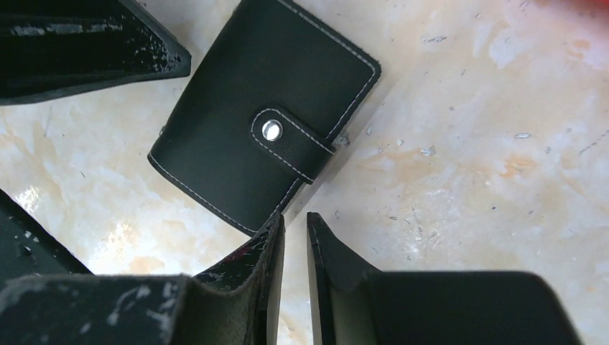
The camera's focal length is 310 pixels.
Distance from camera to the surface at x=128, y=175: does it exceed 13 centimetres?
(A) Yes
(B) No
A

Estimate the real-world distance between the surface at x=81, y=200 and the surface at x=352, y=257.
(A) 9.3 centimetres
(B) 6.6 centimetres
(C) 18.4 centimetres
(D) 13.1 centimetres
C

Who's farther from the camera here, the surface at x=467, y=225 or the surface at x=352, y=257?
(A) the surface at x=352, y=257
(B) the surface at x=467, y=225
B

